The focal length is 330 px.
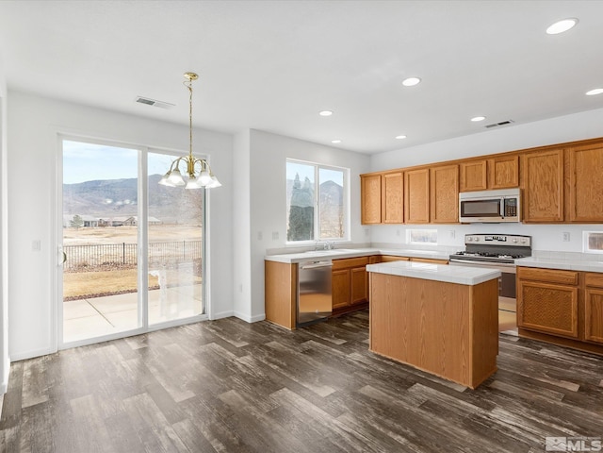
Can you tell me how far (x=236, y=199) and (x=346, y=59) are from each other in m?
2.80

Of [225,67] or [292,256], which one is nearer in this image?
[225,67]

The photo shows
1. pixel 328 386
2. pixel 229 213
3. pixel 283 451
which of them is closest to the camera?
pixel 283 451

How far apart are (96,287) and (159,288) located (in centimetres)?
73

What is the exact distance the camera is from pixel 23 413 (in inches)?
97.0

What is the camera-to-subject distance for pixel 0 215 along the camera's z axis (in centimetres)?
268

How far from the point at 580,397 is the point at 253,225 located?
3.85 metres

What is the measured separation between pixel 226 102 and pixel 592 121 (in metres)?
4.42

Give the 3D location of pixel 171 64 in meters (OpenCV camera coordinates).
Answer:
(-1.11, -1.37, 2.82)

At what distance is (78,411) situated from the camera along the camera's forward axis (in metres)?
2.50

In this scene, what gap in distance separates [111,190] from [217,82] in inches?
78.3

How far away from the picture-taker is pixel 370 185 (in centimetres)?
627

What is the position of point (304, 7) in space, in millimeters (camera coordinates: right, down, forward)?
(21, -1377, 2090)

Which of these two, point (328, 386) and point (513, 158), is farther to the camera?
point (513, 158)

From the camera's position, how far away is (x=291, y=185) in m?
5.50

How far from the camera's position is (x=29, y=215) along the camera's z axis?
345cm

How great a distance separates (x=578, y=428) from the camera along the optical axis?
7.32ft

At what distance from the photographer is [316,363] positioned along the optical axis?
3318 mm

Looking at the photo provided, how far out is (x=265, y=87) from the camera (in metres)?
3.31

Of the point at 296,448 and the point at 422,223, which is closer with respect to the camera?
the point at 296,448

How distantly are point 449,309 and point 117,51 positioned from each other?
3.46 metres

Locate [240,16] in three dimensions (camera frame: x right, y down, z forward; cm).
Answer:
(-40, -138, 218)

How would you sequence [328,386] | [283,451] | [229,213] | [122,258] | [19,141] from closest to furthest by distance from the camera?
[283,451]
[328,386]
[19,141]
[122,258]
[229,213]
